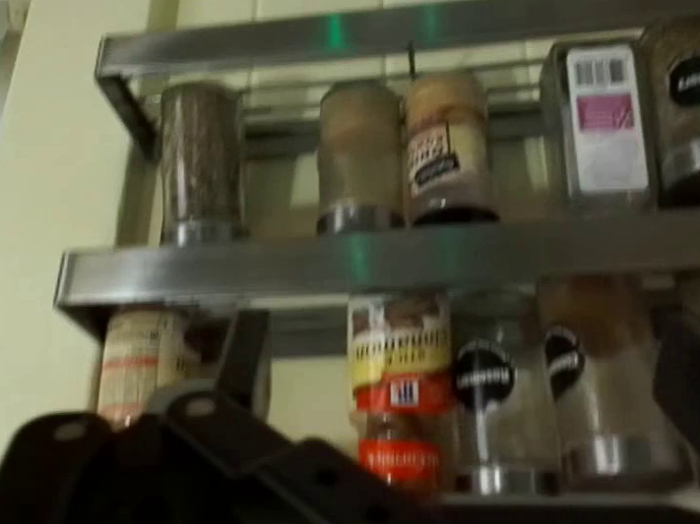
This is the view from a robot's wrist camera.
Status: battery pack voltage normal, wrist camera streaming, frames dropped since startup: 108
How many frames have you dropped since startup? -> I have dropped 108 frames since startup.
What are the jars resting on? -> They are resting on a metal rack with silver-coloured rails.
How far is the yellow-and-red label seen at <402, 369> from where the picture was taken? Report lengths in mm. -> 282 millimetres
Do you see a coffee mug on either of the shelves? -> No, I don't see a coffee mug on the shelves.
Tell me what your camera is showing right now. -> I see a two-level metal rack against a pale wall, holding jars and containers that look like spices. Many of them appear upside down, and the picture is a bit blurry. Dark parts, probably of my gripper, show along the bottom edge.
